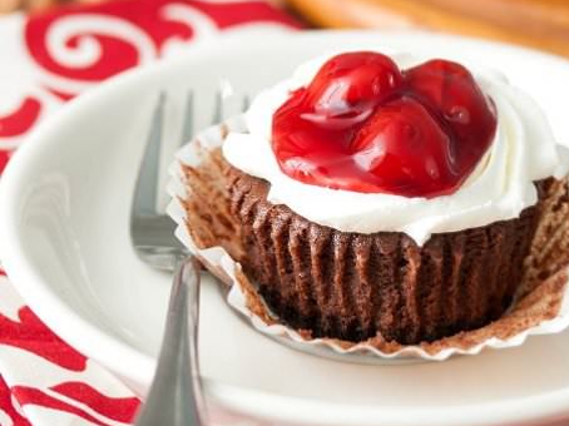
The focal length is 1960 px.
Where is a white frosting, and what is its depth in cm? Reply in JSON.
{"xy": [396, 212], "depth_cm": 41.8}
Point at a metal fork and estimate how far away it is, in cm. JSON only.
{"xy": [173, 390], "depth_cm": 38.2}
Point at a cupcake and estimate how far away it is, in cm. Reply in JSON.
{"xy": [387, 202], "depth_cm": 41.8}
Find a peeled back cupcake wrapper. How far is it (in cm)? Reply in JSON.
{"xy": [499, 332], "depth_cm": 43.4}
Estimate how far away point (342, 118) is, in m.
0.42
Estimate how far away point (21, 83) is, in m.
0.55
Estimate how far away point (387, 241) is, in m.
0.42
